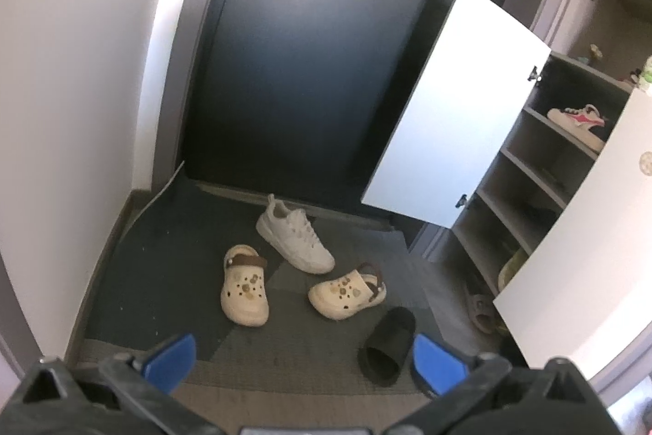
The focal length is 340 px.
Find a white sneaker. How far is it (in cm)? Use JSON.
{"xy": [287, 230], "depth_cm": 100.2}
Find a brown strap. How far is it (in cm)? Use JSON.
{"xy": [241, 259], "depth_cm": 83.2}
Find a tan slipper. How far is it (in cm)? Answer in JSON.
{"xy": [244, 302], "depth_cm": 77.2}
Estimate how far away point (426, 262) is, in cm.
128.0
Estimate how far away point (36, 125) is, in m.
0.298
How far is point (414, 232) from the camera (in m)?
1.269
